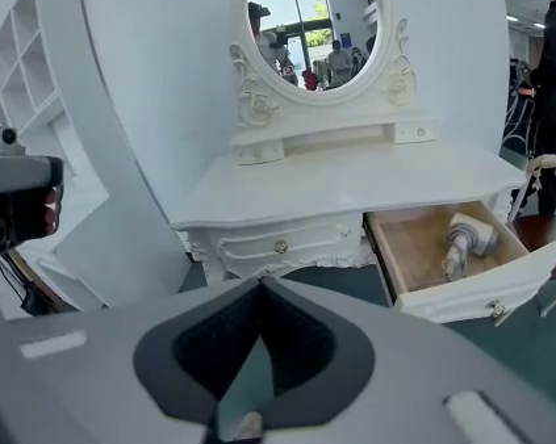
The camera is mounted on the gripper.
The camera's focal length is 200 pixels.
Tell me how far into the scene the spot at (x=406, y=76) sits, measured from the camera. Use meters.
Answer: 0.535 meters
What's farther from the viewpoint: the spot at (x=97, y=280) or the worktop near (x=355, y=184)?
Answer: The spot at (x=97, y=280)
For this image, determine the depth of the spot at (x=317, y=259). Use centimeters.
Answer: 56.7 centimeters
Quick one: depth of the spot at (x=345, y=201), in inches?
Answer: 17.8 inches
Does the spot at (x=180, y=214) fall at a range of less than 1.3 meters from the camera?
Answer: Yep
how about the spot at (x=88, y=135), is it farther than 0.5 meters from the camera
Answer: Yep
